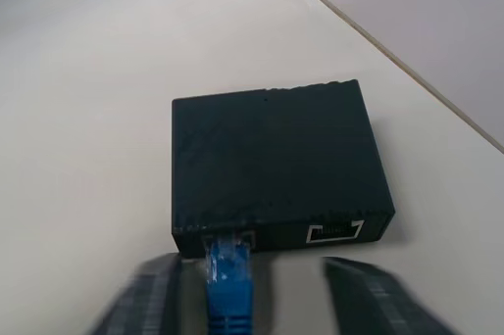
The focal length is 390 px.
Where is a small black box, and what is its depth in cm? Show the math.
Location: (277, 167)
Edge pixels: (172, 179), (378, 159)
Size in pixels = sqrt((378 - 172)^2 + (179 - 159)^2) = 207 px
True size ≈ 5.3 cm
Distance from the camera = focal length * true size / size in pixels = 390 * 5.3 / 207 = 10.0 cm
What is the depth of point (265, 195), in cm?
9.6
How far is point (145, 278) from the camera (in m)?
0.077
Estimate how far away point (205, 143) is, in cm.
10.4
